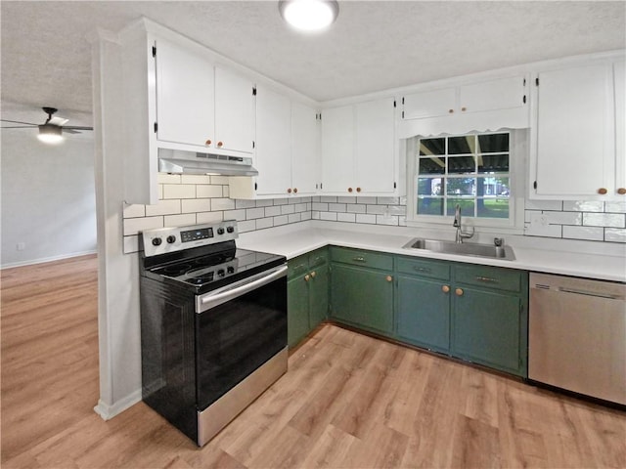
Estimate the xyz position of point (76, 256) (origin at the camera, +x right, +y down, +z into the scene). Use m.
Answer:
(-4.92, 0.46, 6.57)

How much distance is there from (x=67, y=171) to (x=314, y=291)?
6240 millimetres

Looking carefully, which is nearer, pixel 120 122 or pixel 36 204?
pixel 120 122

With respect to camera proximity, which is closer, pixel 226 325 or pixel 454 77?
pixel 226 325

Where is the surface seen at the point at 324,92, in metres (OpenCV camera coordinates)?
(0.11, -1.38, 3.05)

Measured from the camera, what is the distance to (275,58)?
226 centimetres

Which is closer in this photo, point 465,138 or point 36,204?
point 465,138

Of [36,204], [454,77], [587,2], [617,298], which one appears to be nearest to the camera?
[587,2]

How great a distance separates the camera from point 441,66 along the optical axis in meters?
2.43

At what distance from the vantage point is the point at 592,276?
2.00m

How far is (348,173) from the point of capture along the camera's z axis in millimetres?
3305

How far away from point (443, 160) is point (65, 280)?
5665mm

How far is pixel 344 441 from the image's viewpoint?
5.98 ft

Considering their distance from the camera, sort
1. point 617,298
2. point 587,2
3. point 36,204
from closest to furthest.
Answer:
point 587,2, point 617,298, point 36,204

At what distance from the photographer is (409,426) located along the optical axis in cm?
194

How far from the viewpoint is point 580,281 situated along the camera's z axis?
205 centimetres

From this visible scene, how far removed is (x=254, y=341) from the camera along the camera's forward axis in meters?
2.12

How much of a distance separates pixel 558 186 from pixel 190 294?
2673 millimetres

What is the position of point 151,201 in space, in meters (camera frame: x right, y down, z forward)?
(-0.92, -0.19, 1.80)

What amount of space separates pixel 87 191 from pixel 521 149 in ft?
25.2

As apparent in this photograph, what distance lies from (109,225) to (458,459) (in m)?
2.41

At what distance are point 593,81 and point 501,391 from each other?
2.28m

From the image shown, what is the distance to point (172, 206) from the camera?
2.29 metres
